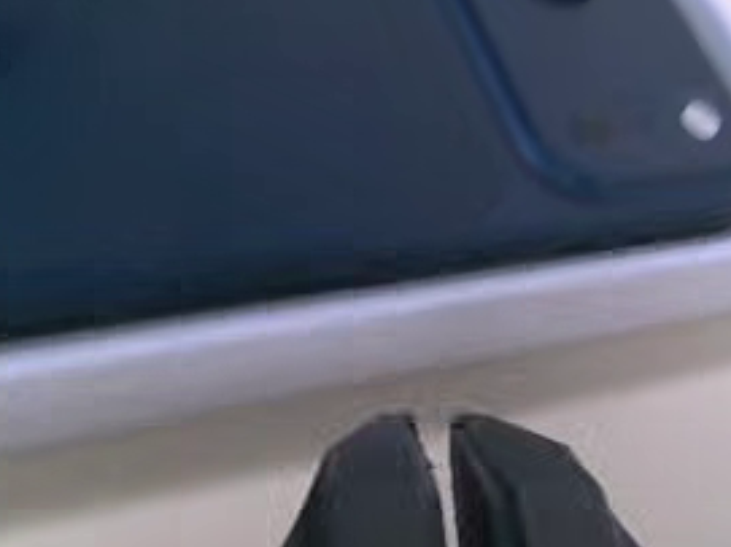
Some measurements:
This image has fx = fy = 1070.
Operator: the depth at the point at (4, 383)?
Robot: 11.6 cm.
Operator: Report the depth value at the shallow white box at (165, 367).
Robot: 12.3 cm.
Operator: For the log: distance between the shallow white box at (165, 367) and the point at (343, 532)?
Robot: roughly 5.4 cm
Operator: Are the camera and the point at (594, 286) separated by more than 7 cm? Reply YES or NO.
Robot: YES.
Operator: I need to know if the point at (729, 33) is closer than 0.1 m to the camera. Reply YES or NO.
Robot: NO.
